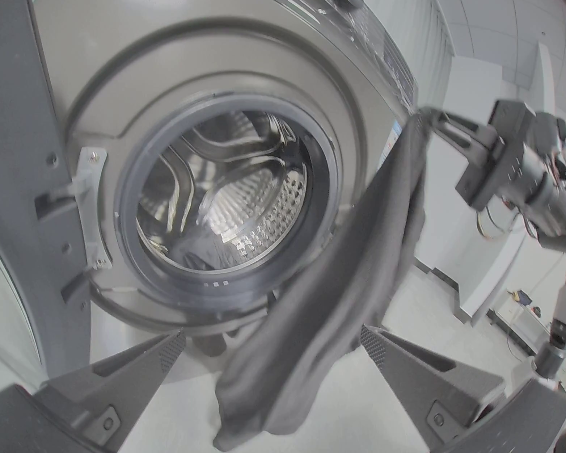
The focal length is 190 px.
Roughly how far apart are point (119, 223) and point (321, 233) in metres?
0.30

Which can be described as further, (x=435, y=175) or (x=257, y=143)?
(x=435, y=175)

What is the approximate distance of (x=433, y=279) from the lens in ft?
6.22

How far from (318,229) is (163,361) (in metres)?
0.31

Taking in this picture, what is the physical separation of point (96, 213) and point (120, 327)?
181 mm

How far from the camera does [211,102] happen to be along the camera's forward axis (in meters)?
0.14

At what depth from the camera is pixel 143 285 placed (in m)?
0.19

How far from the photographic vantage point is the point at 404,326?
2.925ft

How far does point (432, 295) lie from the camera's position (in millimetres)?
1448

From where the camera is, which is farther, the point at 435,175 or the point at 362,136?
the point at 435,175

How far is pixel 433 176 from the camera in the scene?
1.83 meters

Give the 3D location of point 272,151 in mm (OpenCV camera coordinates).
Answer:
(-30, -221, 535)

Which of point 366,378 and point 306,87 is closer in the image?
point 306,87

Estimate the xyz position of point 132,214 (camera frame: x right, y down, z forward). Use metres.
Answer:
(-0.146, -0.013, 0.151)

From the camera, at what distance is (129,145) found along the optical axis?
4.87 inches

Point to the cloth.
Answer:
[328, 299]

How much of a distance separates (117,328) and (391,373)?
1.058 ft

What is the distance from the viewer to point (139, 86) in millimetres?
107
